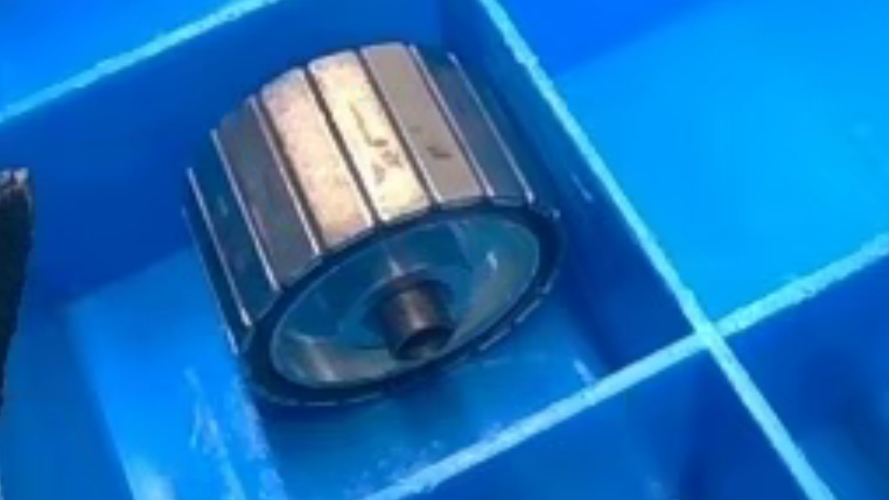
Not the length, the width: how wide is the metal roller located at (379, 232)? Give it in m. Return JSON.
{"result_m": 0.032}

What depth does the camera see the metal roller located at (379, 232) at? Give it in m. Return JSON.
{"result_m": 0.124}

